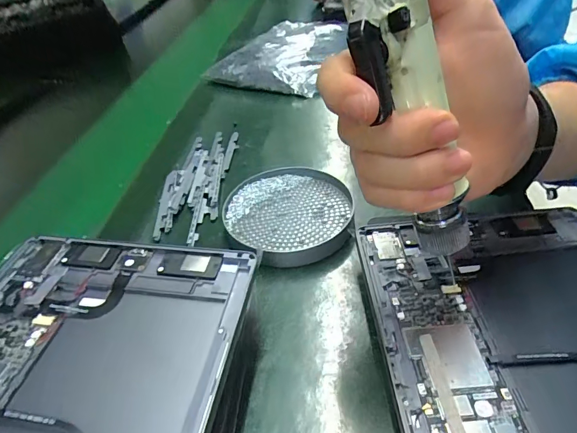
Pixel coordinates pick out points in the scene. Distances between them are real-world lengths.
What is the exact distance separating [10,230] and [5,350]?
74.4 centimetres

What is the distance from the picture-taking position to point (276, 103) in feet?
1.803

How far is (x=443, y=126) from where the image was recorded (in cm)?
17.4

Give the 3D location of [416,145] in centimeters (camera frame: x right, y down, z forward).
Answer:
(5.7, -3.1, 17.5)

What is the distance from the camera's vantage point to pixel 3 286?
0.251 meters

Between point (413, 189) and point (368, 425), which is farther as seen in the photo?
point (368, 425)

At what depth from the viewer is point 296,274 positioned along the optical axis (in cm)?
31.8

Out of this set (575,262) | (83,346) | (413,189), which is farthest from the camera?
(575,262)

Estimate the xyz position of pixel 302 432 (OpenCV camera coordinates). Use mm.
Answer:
(8, 122, 225)

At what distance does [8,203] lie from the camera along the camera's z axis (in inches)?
31.42

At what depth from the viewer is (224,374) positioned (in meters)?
0.198

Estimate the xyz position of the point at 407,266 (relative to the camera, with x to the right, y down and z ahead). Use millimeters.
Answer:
(83, 35, 278)

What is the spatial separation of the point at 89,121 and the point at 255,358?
2.757 ft

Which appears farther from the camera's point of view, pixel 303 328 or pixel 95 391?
pixel 303 328

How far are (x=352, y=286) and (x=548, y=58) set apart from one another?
0.798ft

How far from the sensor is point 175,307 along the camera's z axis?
0.779ft

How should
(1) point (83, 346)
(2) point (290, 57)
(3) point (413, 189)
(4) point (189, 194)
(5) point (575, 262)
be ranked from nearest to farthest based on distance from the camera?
(3) point (413, 189) → (1) point (83, 346) → (5) point (575, 262) → (4) point (189, 194) → (2) point (290, 57)

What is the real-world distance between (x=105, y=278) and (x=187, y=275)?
5.3 centimetres

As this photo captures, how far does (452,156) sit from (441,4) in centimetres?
7.6

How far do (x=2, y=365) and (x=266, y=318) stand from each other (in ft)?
0.510

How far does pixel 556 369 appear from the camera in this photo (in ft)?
0.716

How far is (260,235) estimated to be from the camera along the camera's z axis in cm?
34.2

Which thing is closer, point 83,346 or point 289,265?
point 83,346
